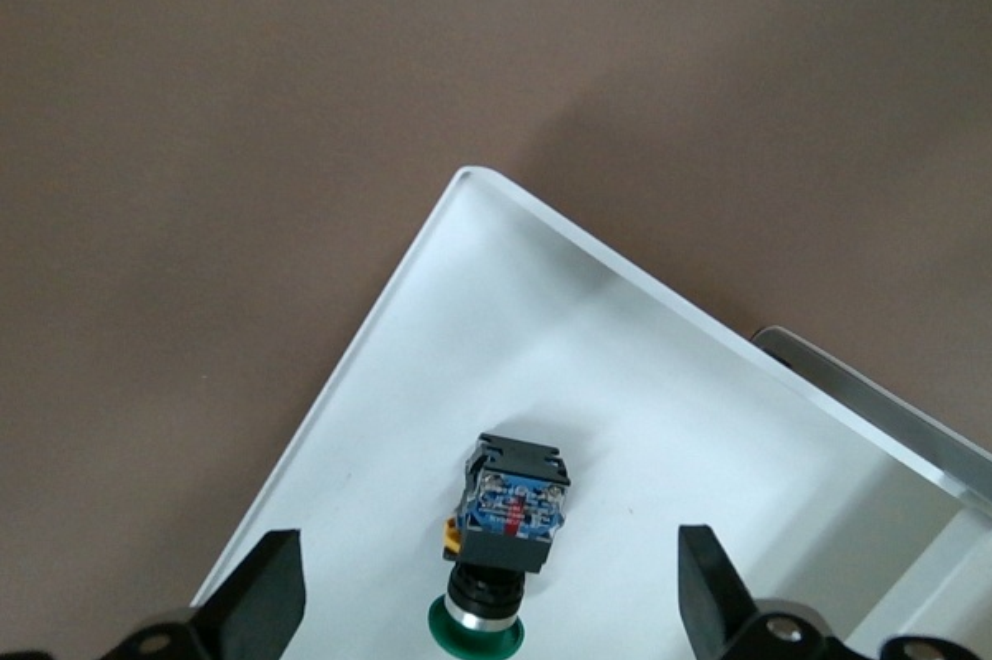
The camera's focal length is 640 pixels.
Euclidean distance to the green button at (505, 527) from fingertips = 0.070m.
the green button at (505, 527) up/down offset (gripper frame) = Down: 0.028m.
